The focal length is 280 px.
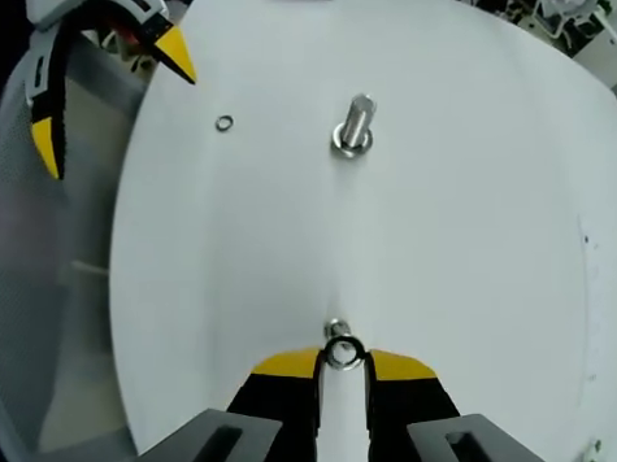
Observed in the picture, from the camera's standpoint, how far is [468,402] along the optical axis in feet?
0.649

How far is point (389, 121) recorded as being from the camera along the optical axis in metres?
0.255

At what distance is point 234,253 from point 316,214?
7.6cm

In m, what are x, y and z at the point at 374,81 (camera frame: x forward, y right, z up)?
(0.266, 0.070, 0.166)

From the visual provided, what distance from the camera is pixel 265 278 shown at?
0.218 metres

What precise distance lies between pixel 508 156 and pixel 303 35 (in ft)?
0.955

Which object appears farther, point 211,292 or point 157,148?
point 157,148

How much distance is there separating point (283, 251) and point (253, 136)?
0.111m

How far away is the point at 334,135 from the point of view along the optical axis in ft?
0.757

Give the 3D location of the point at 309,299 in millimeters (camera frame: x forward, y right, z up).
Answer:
(216, 1, -55)

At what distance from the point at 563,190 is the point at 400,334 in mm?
310

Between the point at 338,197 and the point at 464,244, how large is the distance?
0.128 m

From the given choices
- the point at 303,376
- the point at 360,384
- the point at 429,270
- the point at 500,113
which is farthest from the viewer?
the point at 500,113

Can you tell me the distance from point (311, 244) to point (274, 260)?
0.106 ft

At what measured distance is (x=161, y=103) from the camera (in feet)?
0.825

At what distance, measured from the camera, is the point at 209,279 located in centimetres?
21.6

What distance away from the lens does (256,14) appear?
28.8 centimetres

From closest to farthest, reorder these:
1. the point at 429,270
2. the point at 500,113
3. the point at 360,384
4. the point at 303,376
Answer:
the point at 303,376 < the point at 360,384 < the point at 429,270 < the point at 500,113

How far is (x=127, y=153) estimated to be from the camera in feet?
0.780

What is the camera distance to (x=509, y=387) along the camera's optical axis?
201mm

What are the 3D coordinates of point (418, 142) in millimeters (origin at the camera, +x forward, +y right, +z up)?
(252, 110, 90)

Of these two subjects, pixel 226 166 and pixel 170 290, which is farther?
pixel 226 166

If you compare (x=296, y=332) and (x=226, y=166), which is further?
(x=226, y=166)
